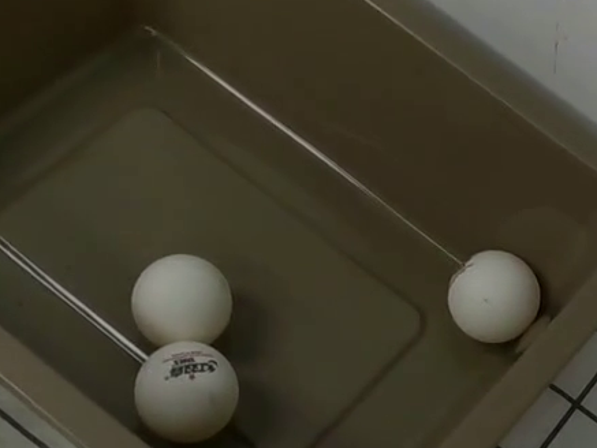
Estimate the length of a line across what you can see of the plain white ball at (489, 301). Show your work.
Physical size ~ 3.9 cm
Edge pixels: (464, 332), (524, 262)
Size in the image = sqrt((524 - 464)**2 + (332 - 262)**2) = 92 px
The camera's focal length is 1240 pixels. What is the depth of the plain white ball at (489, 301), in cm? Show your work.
Depth = focal length * physical size / size in the image = 1240 * 3.9 / 92 = 52.6 cm
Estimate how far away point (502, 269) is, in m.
0.529
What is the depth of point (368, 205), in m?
0.579
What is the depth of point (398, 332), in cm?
54.9
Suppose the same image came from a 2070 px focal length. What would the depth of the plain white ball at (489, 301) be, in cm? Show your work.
Depth = focal length * physical size / size in the image = 2070 * 3.9 / 92 = 87.8 cm
